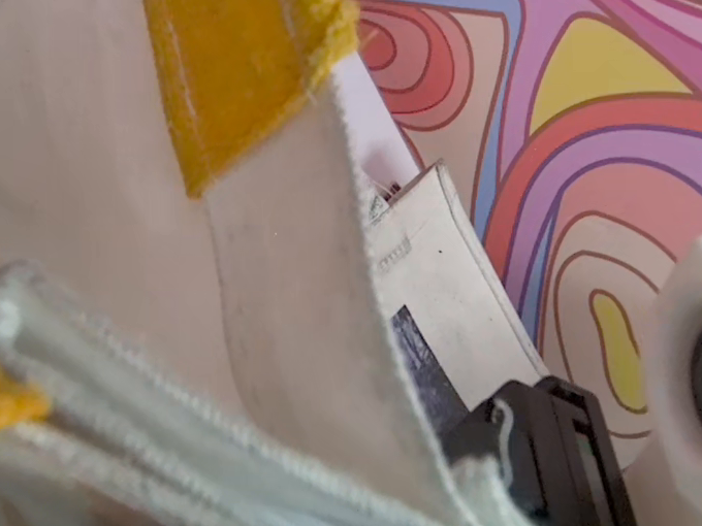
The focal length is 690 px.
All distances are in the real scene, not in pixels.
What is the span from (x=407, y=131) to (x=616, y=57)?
194mm

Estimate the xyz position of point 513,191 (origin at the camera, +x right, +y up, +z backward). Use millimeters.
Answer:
(135, 61, -625)

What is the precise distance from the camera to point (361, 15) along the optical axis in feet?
2.200

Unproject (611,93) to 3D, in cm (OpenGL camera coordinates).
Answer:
(19.5, 12.5, -56.0)

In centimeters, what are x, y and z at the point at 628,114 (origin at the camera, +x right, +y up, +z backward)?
(20.5, 10.8, -55.7)

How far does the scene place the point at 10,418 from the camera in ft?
0.238

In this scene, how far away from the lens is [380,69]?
0.671 meters

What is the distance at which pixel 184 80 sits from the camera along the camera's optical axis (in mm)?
114

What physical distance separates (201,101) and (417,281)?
1.243 ft

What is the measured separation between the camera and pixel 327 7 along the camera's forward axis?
0.325 ft

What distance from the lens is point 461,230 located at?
0.534 metres

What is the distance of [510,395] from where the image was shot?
0.594 feet

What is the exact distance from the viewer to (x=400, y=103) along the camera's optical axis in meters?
0.667

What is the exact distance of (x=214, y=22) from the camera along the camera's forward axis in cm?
10.7
